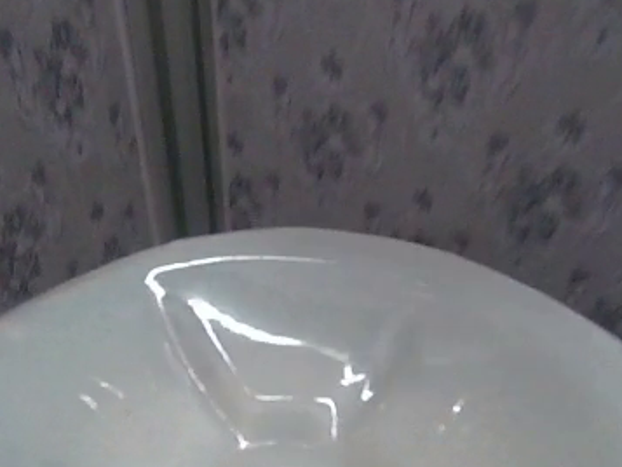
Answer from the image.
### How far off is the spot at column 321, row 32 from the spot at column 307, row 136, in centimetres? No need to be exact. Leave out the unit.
6

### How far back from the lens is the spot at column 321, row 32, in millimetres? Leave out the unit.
341

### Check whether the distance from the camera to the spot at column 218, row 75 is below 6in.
No

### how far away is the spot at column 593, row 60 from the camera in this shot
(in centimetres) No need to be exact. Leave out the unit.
30

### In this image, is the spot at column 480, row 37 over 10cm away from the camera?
Yes

